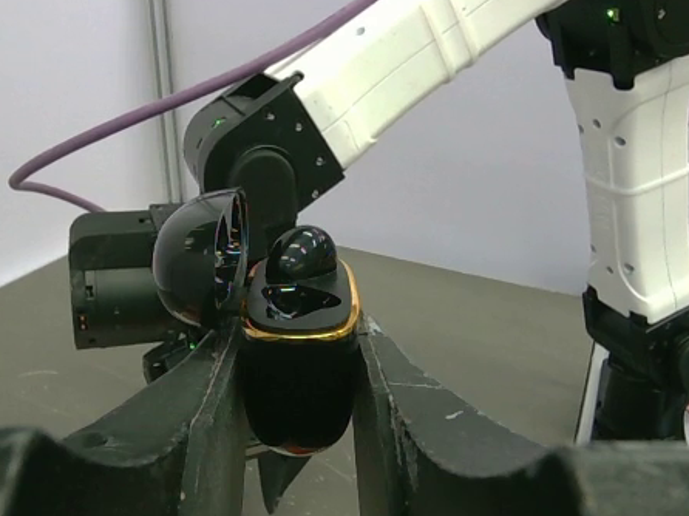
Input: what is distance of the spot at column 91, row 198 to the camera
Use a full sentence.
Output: Along the camera's viewing axis, the spot at column 91, row 198 is 36.4 inches out.
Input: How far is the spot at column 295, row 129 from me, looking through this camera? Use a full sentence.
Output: The spot at column 295, row 129 appears at a camera distance of 11.3 inches.
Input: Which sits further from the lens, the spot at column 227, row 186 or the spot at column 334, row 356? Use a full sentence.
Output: Comparing the spot at column 227, row 186 and the spot at column 334, row 356, the more distant object is the spot at column 227, row 186.
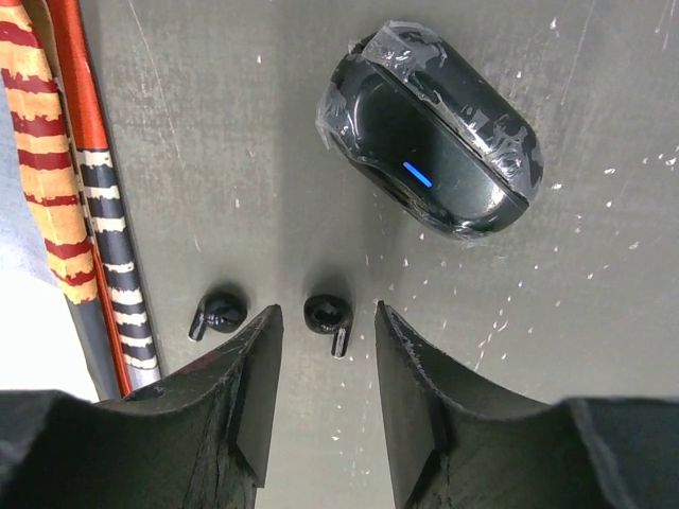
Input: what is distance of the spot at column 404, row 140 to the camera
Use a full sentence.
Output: Along the camera's viewing axis, the spot at column 404, row 140 is 4.3 inches out.
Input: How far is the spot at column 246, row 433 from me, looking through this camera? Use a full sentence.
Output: The spot at column 246, row 433 appears at a camera distance of 3.4 inches.
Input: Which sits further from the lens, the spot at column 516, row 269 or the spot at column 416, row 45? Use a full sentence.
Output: Comparing the spot at column 516, row 269 and the spot at column 416, row 45, the more distant object is the spot at column 516, row 269.
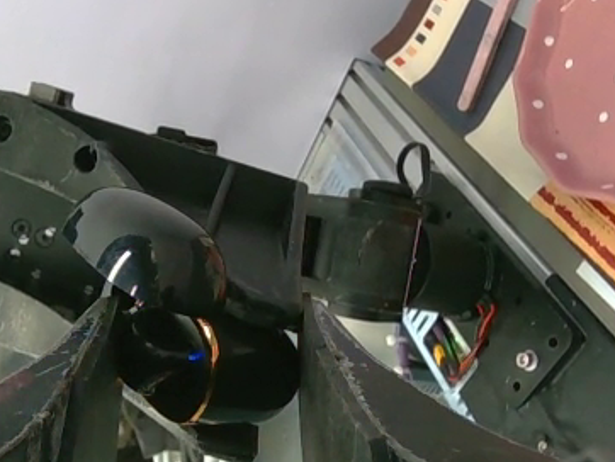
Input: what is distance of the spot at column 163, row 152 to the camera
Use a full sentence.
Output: Along the camera's viewing axis, the spot at column 163, row 152 is 7.7 inches out.
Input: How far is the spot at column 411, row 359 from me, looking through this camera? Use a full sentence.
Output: The spot at column 411, row 359 appears at a camera distance of 22.1 inches.
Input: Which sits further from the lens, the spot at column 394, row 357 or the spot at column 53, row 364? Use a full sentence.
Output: Comparing the spot at column 394, row 357 and the spot at column 53, row 364, the more distant object is the spot at column 394, row 357.
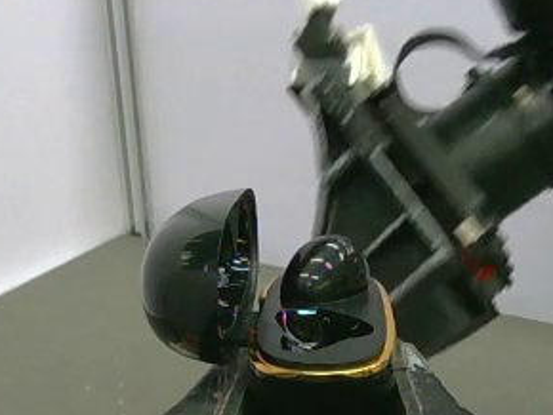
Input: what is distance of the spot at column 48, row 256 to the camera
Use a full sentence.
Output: Along the camera's viewing axis, the spot at column 48, row 256 is 38.3 inches out.
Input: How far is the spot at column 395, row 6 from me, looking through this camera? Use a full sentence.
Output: The spot at column 395, row 6 appears at a camera distance of 32.5 inches.
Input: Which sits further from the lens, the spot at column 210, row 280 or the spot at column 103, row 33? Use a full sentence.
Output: Comparing the spot at column 210, row 280 and the spot at column 103, row 33, the more distant object is the spot at column 103, row 33.
